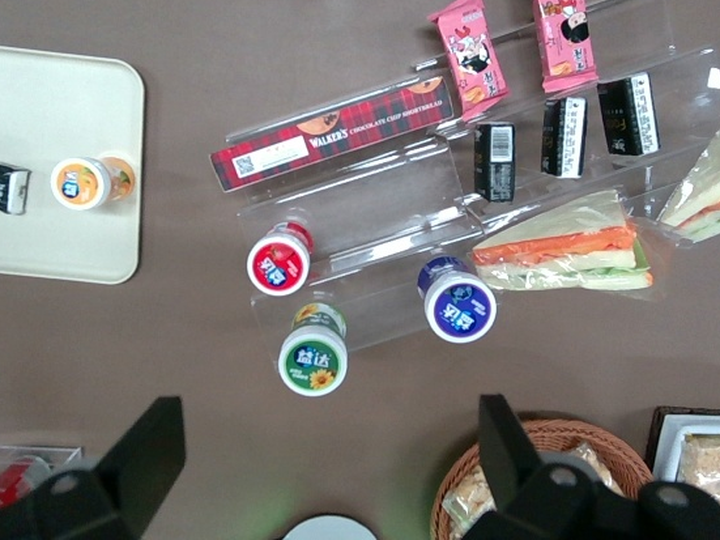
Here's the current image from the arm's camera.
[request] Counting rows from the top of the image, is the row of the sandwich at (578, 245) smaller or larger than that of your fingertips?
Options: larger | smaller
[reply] smaller
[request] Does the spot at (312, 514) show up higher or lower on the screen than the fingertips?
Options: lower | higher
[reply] lower
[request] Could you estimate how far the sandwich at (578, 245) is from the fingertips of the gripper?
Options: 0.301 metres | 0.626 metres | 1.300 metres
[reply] 0.301 metres
